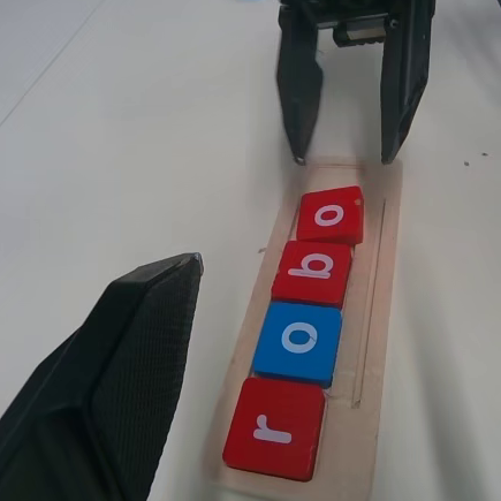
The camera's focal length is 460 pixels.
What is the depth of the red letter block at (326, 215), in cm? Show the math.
Physical size ≈ 3.0 cm
Edges: (300, 215), (362, 215)
Size in pixels = 362 − 300 = 62 px
Distance = focal length × physical size ÷ size in pixels = 460 × 3.0 ÷ 62 = 22.3 cm
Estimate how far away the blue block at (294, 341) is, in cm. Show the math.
Physical size ≈ 3.0 cm
Edges: (260, 335), (336, 349)
Size in pixels = √((336 − 260)² + (349 − 335)²) = 77 px
Distance = focal length × physical size ÷ size in pixels = 460 × 3.0 ÷ 77 = 17.9 cm
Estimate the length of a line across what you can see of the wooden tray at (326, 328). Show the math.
Physical size ≈ 5.9 cm
Edges: (245, 320), (386, 335)
Size in pixels = √((386 − 245)² + (335 − 320)²) = 142 px
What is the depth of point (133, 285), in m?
0.079
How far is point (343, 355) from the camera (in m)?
0.175
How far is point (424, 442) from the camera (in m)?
0.158
